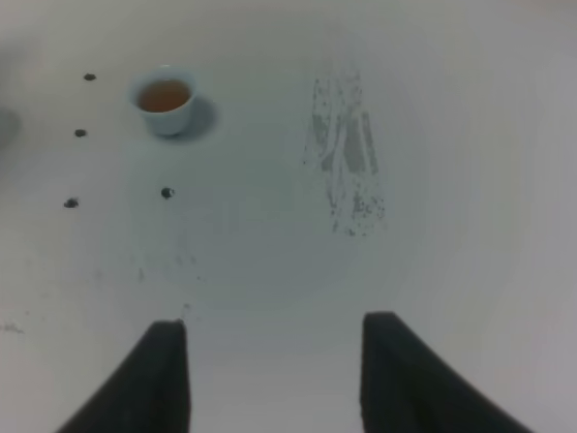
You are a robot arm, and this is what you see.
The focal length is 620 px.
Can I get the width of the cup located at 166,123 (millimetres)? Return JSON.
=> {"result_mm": 51}
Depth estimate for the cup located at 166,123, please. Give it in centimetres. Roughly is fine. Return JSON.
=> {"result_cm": 48}
